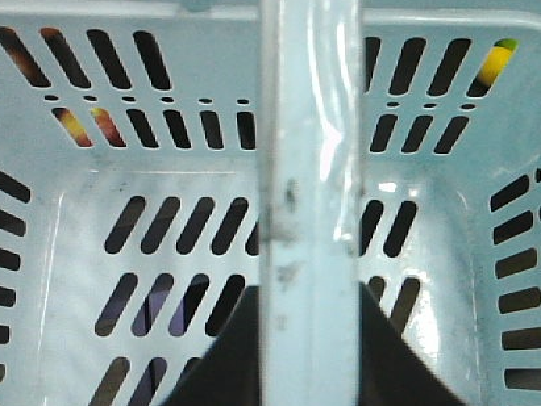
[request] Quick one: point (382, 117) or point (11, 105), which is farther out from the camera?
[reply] Point (382, 117)
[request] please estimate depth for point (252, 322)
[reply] Approximately 9.6 cm
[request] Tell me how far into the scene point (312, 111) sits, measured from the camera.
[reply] Approximately 9.1 cm
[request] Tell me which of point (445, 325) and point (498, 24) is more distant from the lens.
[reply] Point (445, 325)
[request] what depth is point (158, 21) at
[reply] Approximately 22.6 cm
